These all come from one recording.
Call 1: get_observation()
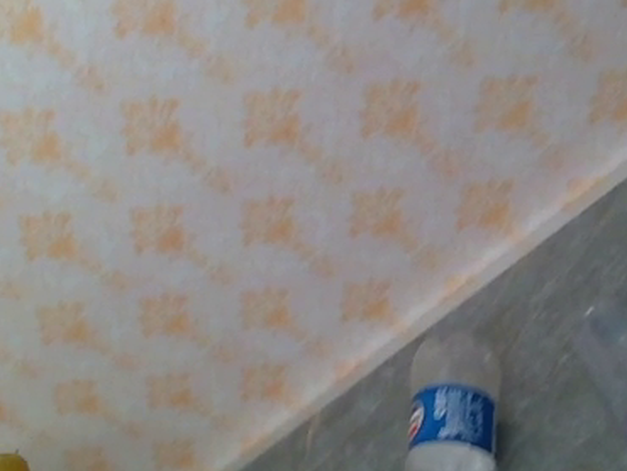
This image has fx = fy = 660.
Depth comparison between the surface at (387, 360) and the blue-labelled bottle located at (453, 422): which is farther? The surface at (387, 360).
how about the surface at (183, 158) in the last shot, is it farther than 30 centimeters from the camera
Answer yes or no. Yes.
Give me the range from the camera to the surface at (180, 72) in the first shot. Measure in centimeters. 50.9 centimeters.
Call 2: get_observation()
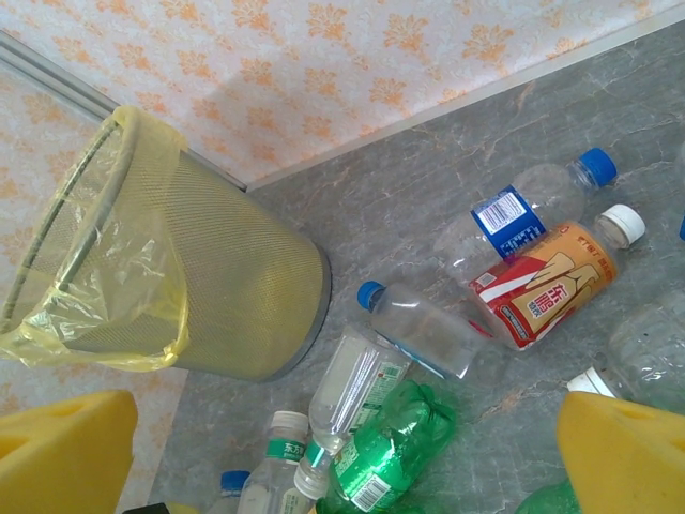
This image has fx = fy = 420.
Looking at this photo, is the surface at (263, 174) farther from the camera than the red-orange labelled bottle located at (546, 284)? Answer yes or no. Yes.
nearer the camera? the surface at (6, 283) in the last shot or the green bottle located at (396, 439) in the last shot The green bottle located at (396, 439) in the last shot.
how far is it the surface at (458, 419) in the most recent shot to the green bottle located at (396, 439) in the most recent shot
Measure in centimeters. 6.4 centimeters.
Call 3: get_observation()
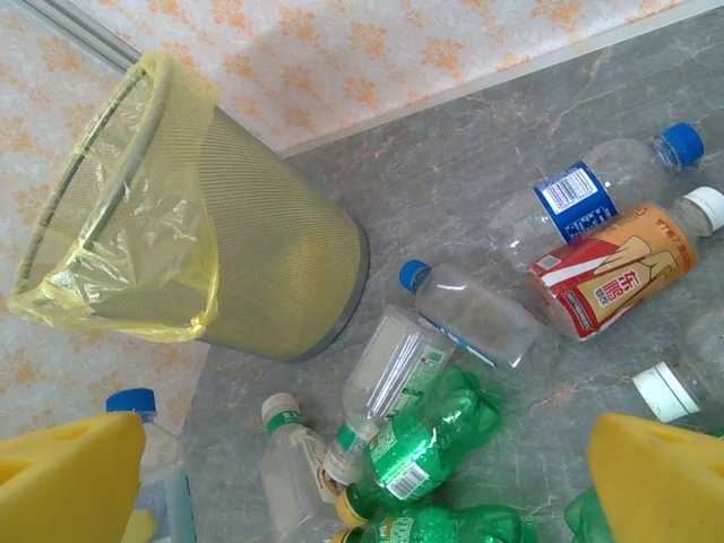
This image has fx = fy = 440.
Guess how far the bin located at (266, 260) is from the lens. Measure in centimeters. 42.1 centimeters.
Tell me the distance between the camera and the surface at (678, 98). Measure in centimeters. 36.5 centimeters.
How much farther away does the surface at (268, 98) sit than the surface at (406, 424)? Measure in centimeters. 36.9 centimeters.
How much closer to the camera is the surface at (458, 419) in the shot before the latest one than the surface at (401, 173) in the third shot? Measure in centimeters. 20.1 centimeters.
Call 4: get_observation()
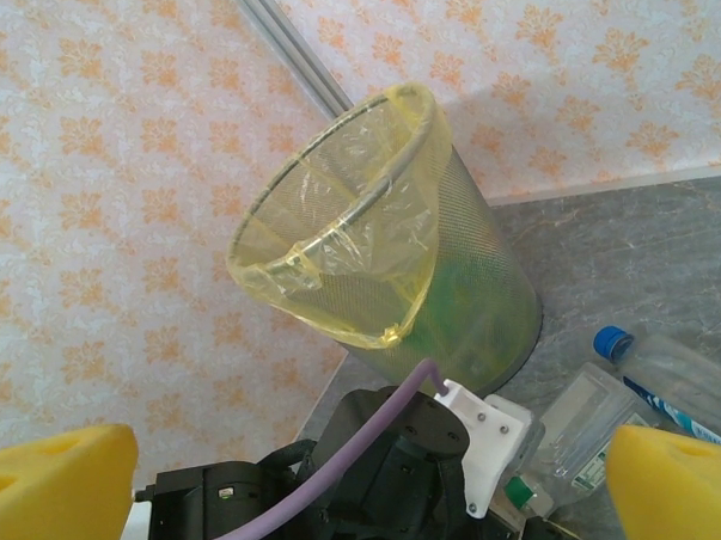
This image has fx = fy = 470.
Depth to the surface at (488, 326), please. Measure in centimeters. 46.9 centimeters.
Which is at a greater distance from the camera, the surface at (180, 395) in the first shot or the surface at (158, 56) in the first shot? The surface at (180, 395) in the first shot.
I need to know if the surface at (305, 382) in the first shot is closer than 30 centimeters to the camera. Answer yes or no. No.
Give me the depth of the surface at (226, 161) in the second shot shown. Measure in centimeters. 81.1 centimeters.
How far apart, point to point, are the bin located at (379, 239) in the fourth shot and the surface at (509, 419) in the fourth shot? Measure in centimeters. 16.1 centimeters.
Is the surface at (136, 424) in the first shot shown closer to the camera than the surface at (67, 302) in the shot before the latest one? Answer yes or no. No.
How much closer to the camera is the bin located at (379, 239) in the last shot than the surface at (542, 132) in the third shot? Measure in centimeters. 7.6 centimeters.
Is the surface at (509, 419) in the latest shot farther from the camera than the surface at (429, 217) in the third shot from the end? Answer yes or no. No.
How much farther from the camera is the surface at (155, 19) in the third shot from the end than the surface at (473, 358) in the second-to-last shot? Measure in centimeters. 14.9 centimeters.
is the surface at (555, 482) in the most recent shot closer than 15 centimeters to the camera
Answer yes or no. No.
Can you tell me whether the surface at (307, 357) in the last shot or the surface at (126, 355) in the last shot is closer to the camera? The surface at (126, 355) in the last shot.
